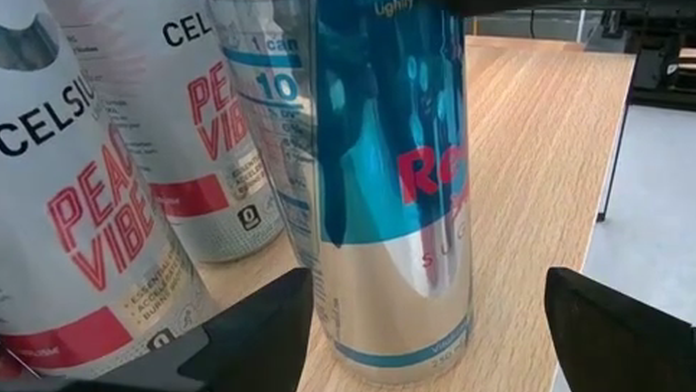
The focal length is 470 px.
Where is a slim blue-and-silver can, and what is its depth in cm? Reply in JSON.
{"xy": [348, 64], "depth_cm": 8.5}
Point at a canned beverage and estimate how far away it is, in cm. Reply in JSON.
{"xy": [51, 250], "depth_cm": 11.5}
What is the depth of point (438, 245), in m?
0.12
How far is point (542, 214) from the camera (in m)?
0.20
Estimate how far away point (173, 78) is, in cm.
14.9
